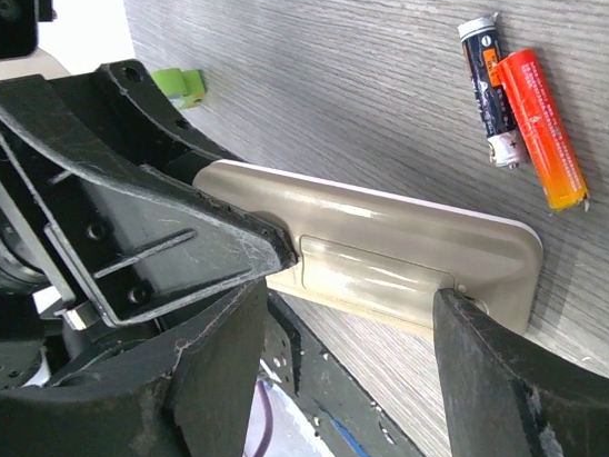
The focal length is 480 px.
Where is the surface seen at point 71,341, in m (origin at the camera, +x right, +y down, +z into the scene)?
(-0.161, 0.080, 0.353)

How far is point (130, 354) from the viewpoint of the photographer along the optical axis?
0.091 m

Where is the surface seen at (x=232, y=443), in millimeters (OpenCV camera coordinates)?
(-16, 50, 112)

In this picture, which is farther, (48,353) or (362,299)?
(48,353)

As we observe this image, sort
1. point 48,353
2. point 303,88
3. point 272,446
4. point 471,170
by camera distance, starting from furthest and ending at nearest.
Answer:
point 272,446
point 48,353
point 303,88
point 471,170

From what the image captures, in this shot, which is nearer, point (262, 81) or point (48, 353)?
point (262, 81)

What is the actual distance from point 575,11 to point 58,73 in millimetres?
206

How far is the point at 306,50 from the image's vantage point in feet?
0.744

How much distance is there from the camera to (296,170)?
27.6cm

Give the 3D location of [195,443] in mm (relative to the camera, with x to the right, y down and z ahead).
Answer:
(-19, 38, 87)

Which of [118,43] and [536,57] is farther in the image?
[118,43]

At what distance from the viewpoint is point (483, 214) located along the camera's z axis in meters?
0.145

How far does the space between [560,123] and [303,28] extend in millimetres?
139

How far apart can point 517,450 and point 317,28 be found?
0.191 metres

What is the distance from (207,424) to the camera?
3.69 inches

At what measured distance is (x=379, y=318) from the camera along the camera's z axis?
0.538 feet

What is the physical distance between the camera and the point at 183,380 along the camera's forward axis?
8.2 centimetres

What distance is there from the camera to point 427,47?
0.521 feet

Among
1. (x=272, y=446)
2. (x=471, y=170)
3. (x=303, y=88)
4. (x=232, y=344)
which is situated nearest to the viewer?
(x=232, y=344)

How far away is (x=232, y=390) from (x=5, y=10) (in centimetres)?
18.7

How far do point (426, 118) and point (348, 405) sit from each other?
21.6 centimetres

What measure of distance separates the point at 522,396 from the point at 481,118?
9.1 cm

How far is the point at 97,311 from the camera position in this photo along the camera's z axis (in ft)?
0.673
